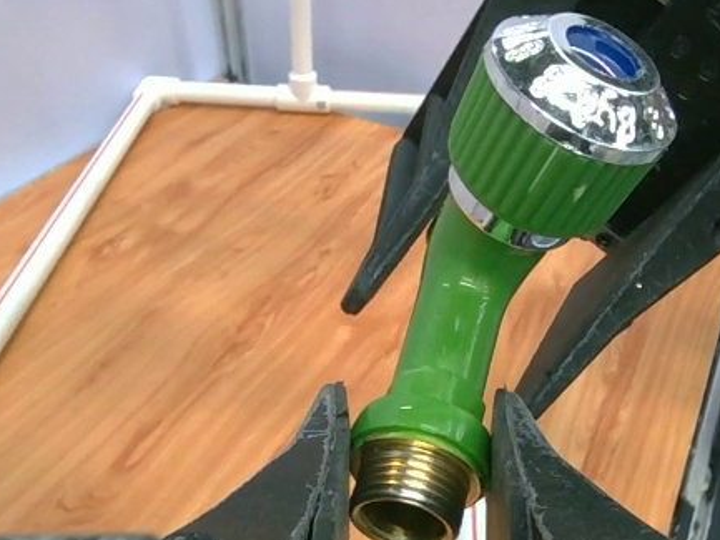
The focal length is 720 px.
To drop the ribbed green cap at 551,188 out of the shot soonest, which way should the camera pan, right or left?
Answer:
left
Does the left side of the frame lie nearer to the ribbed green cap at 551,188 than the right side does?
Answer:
no
